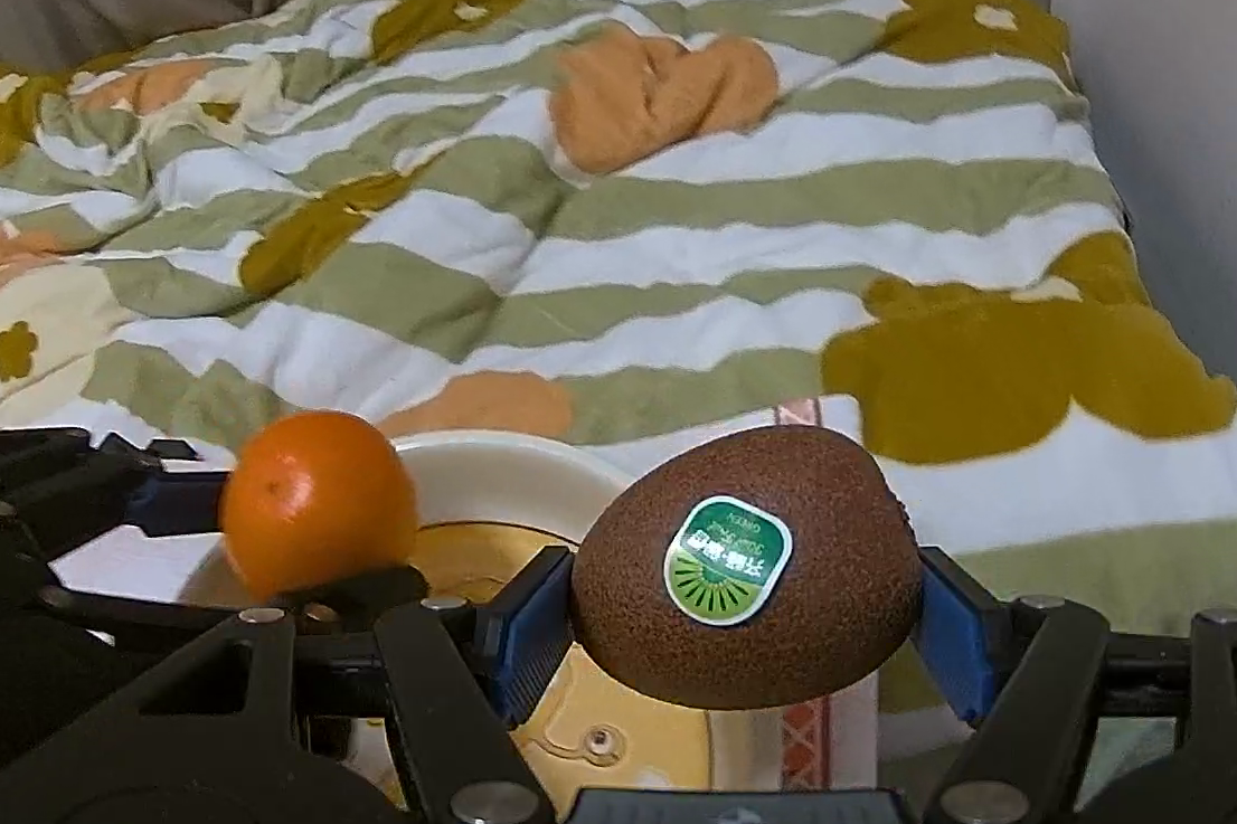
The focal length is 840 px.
1. If the brown kiwi drifted to the right in the image, would it gain clearance from the orange at (320, 505)?
yes
2. Compared with the brown kiwi, which side edge of the frame is the orange at (320, 505) closer to, right or left?
left
